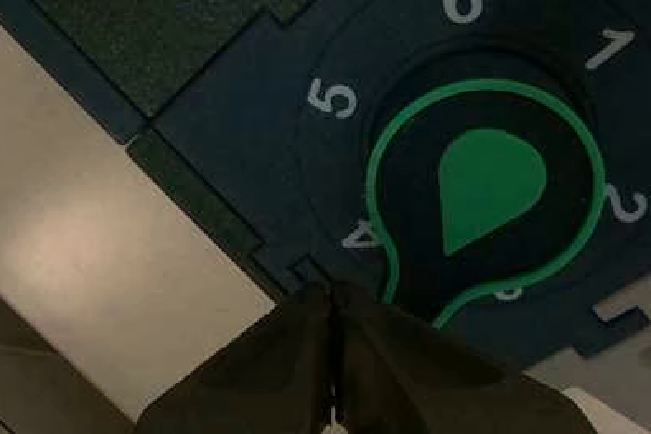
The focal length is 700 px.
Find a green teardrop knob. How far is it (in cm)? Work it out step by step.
Location: (488, 192)
Endpoints: (376, 234), (592, 138)
Size in the image = √((592 − 376)² + (234 − 138)²) = 236 px
Real size ≈ 4.1 cm
Distance = focal length × real size ÷ size in the image = 700 × 4.1 ÷ 236 = 12.2 cm
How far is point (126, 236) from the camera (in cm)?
27.6
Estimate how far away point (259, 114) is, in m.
0.149
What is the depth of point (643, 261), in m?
0.145
